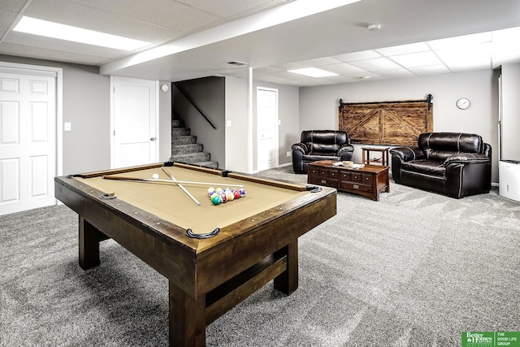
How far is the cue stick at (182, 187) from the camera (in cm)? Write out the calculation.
Edges: (162, 167), (200, 205)
Real size ≈ 39.7 cm
Size in pixels = sqrt((200 - 162)^2 + (205 - 167)^2) = 54 px
Focal length ≈ 310 px
Depth = focal length * real size / size in pixels = 310 * 39.7 / 54 = 227.9 cm
